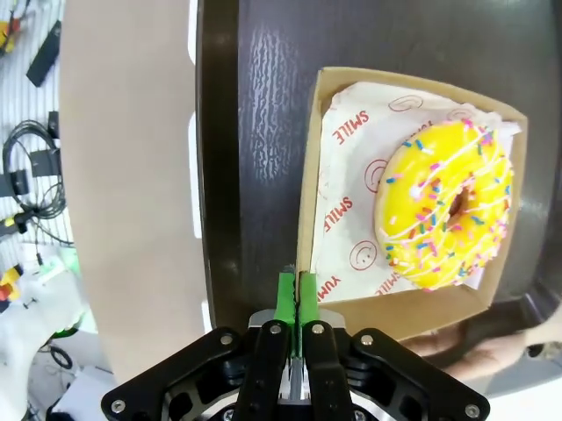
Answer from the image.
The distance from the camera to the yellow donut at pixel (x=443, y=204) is 14.1cm.
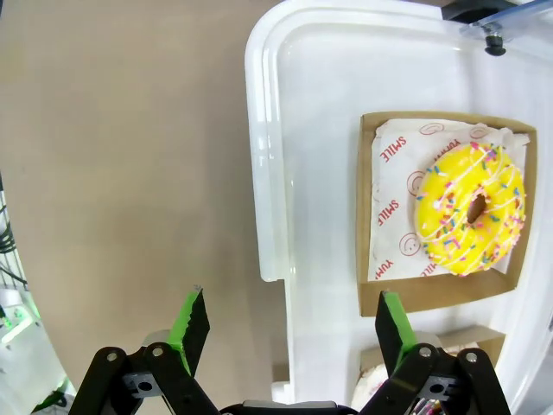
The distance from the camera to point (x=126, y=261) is 22.8cm.
